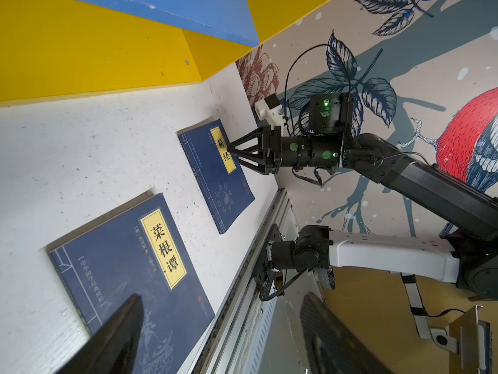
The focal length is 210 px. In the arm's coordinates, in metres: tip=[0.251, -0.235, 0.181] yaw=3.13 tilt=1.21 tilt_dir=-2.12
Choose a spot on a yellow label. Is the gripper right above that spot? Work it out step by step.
Yellow label: pixel (152, 222)
Going straight down, the gripper lands at: (61, 300)
Gap right in the image ~ 0.071 m
Gap up in the image ~ 0.080 m
Image right, in the arm's axes = (cos(yaw), sin(yaw)) = (cos(3.13), sin(3.13)) = (-1.000, 0.012)
Image up, in the arm's axes = (-sin(yaw), cos(yaw)) = (-0.012, -1.000)
Move = gap right * image right + gap up * image up = 0.071 * (-1.000, 0.012) + 0.080 * (-0.012, -1.000) = (-0.072, -0.079) m
New position = tip + move = (0.251, -0.235) + (-0.072, -0.079) = (0.179, -0.314) m
Distance to move = sqrt((-0.072)**2 + (-0.079)**2) = 0.107 m
Lined up (within 0.02 m)? 0.107 >= 0.02, so no
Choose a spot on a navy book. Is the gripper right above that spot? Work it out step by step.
Navy book: pixel (204, 141)
Going straight down, the gripper lands at: (61, 300)
Gap right in the image ~ 0.159 m
Gap up in the image ~ 0.248 m
Image right, in the arm's axes = (cos(yaw), sin(yaw)) = (cos(3.13), sin(3.13)) = (-1.000, 0.012)
Image up, in the arm's axes = (-sin(yaw), cos(yaw)) = (-0.012, -1.000)
Move = gap right * image right + gap up * image up = 0.159 * (-1.000, 0.012) + 0.248 * (-0.012, -1.000) = (-0.162, -0.246) m
New position = tip + move = (0.251, -0.235) + (-0.162, -0.246) = (0.089, -0.481) m
Distance to move = sqrt((-0.162)**2 + (-0.246)**2) = 0.295 m
Lined up (within 0.02 m)? 0.295 >= 0.02, so no
